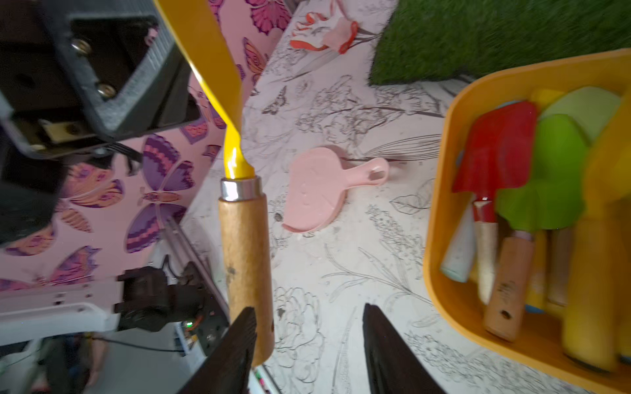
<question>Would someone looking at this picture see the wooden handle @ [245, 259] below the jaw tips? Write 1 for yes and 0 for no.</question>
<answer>0</answer>
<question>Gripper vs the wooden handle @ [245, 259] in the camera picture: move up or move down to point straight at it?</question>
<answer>up</answer>
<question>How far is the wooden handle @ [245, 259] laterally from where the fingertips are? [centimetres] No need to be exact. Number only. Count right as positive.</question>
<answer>-3</answer>
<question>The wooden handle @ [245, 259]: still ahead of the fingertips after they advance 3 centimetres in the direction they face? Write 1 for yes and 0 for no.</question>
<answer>0</answer>
